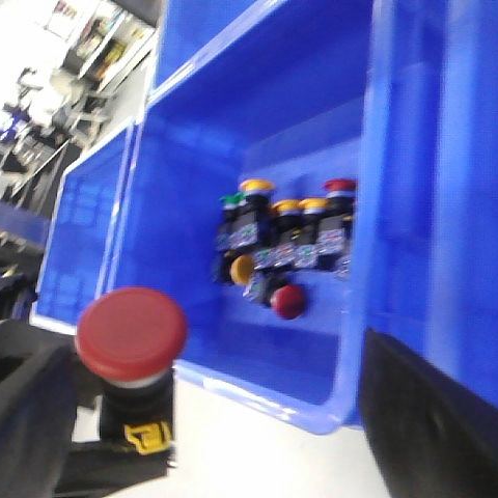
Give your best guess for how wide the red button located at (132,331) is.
36 mm

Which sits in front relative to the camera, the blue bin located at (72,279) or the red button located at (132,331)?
the red button

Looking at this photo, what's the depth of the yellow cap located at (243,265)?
631 mm

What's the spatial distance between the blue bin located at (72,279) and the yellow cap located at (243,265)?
533 mm

